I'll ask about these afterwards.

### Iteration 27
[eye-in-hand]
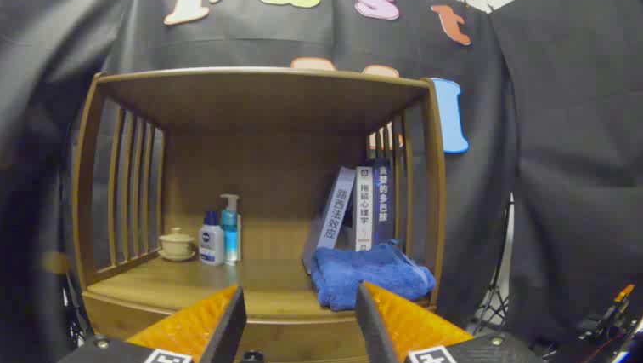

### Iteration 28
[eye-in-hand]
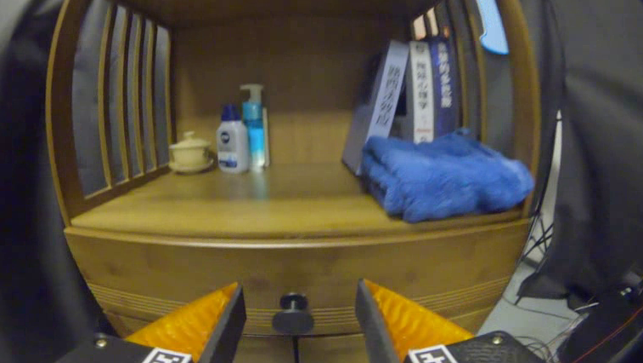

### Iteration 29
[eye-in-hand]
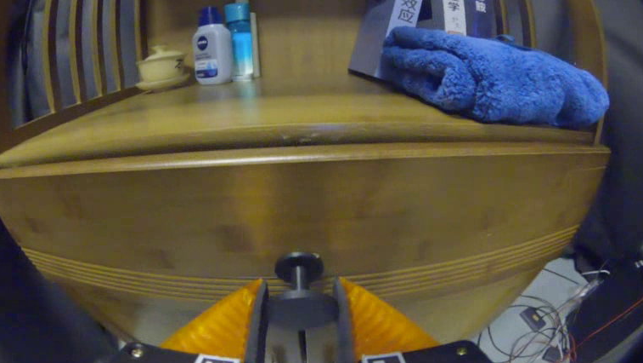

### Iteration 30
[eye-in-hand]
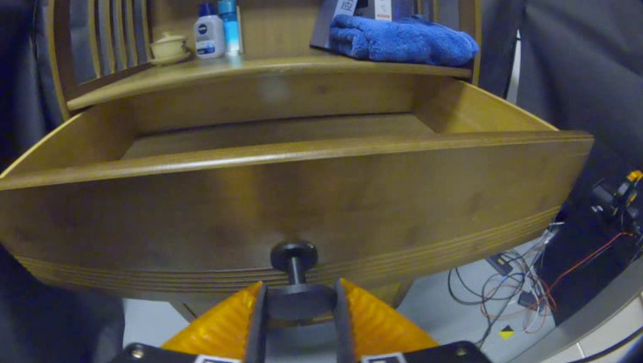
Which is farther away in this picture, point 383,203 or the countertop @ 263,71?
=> The countertop @ 263,71.
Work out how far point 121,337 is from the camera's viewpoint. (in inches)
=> ~21.0 inches.
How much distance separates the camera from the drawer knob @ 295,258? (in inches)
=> ~5.4 inches.
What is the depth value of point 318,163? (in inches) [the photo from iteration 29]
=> ~4.7 inches.
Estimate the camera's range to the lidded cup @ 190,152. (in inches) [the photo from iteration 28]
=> ~18.3 inches.
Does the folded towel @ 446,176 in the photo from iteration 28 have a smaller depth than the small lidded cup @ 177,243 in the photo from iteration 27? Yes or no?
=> Yes.
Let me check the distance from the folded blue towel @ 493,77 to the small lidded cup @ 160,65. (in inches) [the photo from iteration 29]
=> ~15.7 inches.
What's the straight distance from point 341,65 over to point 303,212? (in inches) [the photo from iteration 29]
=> ~15.5 inches.
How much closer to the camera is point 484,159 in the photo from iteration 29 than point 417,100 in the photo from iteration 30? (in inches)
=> 11.8 inches.
